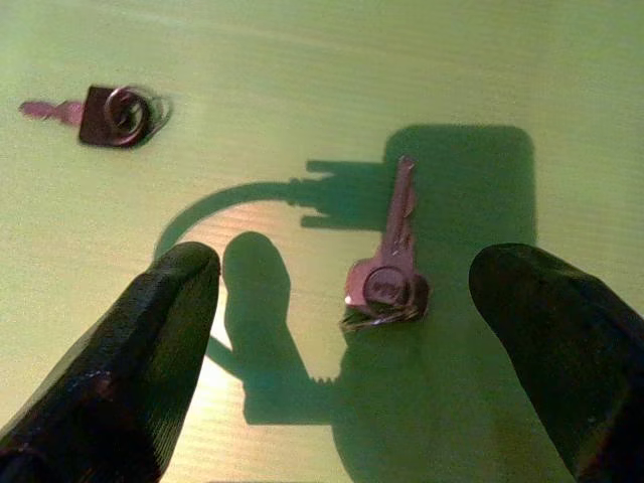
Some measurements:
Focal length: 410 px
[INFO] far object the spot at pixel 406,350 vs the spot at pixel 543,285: The spot at pixel 406,350.
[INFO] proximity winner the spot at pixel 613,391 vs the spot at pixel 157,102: The spot at pixel 613,391.
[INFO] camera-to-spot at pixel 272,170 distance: 12.8 centimeters.
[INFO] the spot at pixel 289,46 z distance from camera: 13.5 centimeters.
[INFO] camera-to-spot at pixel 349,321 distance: 11.9 centimeters.
